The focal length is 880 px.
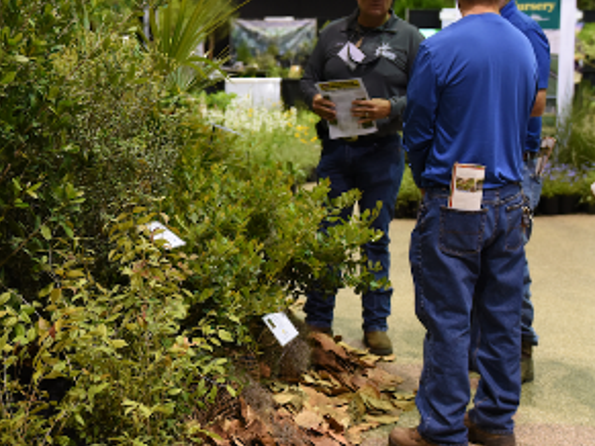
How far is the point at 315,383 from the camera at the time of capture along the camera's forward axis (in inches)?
136

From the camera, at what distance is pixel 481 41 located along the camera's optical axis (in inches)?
110

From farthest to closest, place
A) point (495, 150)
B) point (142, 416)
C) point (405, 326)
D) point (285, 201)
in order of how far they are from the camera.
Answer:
point (405, 326) → point (285, 201) → point (495, 150) → point (142, 416)

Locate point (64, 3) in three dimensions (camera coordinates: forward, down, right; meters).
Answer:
(2.46, -0.62, -0.65)

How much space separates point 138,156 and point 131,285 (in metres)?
0.48

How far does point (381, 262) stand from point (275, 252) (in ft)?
2.55

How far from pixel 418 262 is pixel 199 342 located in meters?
0.84

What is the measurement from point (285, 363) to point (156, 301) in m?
1.16

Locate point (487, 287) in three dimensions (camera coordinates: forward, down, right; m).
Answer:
(2.97, 0.21, 0.63)

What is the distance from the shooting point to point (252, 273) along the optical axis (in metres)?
3.03

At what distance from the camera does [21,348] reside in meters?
2.14

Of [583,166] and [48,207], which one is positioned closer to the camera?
[48,207]

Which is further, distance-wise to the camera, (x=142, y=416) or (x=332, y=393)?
(x=332, y=393)

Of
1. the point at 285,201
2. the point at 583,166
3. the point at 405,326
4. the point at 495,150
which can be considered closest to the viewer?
the point at 495,150

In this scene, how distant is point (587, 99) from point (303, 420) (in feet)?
23.9

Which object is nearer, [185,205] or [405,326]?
[185,205]

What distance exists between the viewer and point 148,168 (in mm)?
2710

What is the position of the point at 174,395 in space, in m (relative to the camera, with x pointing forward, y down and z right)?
(2.44, 0.48, -0.34)

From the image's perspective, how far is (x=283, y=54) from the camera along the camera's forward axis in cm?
1194

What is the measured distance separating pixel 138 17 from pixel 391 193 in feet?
4.63

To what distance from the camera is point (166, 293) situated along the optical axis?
7.84 ft

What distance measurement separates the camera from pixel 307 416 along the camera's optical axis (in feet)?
10.1

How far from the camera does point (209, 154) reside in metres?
3.75
